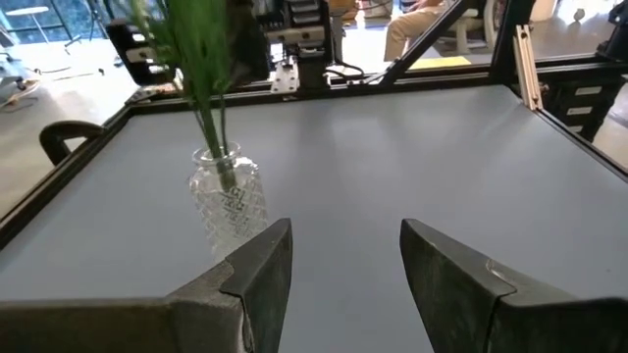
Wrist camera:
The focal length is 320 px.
Query: how far in front of the tool tip is the vase, along the approach
Result: 11.3 centimetres.
Query: sideways move needed to align with the vase?
Result: 7.5 centimetres to the left or so.
